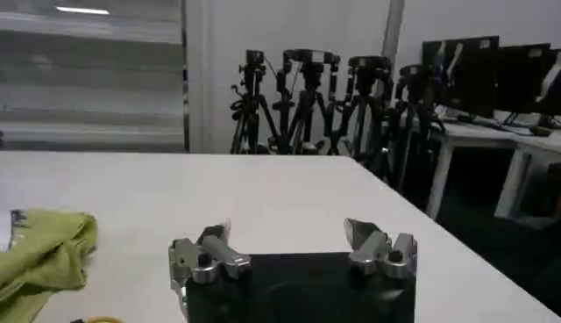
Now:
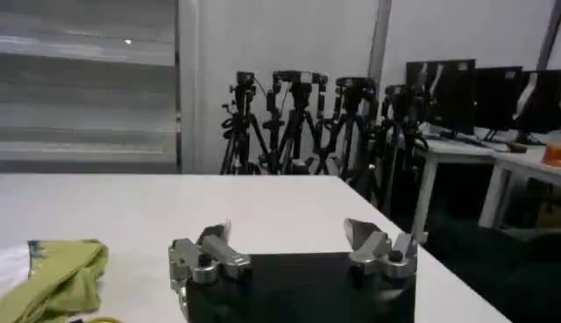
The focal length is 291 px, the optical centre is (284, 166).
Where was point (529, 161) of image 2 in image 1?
[553, 145]
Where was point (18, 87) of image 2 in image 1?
[26, 67]
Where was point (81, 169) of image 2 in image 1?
[90, 151]
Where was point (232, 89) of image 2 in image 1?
[241, 69]
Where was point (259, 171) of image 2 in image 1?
[268, 153]
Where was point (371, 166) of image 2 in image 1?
[384, 149]
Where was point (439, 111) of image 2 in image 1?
[457, 93]
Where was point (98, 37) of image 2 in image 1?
[104, 15]
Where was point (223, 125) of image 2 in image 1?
[232, 107]
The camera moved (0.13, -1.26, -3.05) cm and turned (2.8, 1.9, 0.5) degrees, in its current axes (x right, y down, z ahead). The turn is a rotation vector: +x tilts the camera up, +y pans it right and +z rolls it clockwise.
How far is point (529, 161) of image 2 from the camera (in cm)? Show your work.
Match in image 1: (553, 145)
Lens distortion: small
With the camera's turn undone = (553, 145) rotated by (-2.8, -1.9, -0.5) degrees = (535, 157)
Shift in x = 535 - 529 = 6 px, too small to triangulate
Estimated depth ≈ 121.6 cm
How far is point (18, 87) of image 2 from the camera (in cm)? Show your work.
Match in image 1: (26, 67)
Lens distortion: small
With the camera's turn undone = (26, 67) rotated by (-2.8, -1.9, -0.5) degrees = (12, 82)
Shift in x = 12 - 18 = -6 px, too small to triangulate
Estimated depth ≈ 128.8 cm
